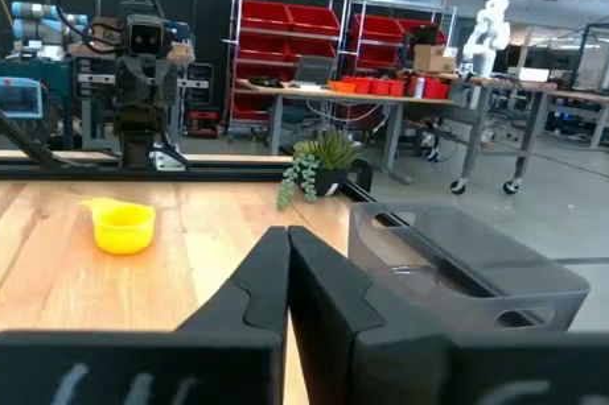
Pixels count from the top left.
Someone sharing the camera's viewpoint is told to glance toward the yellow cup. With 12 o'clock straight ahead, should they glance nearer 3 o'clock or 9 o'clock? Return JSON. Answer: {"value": "9 o'clock"}
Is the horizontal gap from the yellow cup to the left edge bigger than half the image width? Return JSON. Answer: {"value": "no"}
